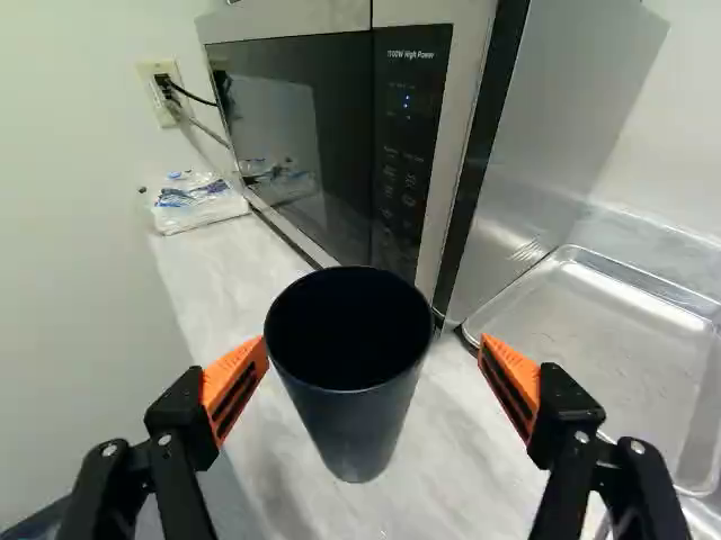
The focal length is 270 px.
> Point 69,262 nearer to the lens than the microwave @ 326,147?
No
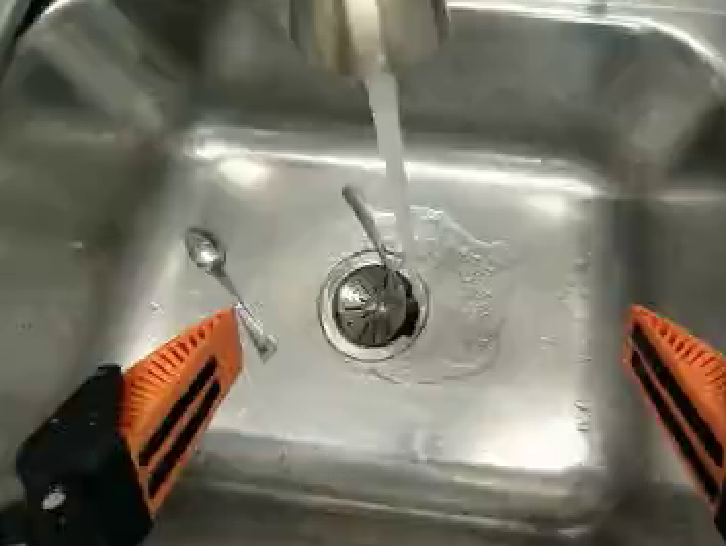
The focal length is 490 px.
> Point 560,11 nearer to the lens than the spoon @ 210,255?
Yes
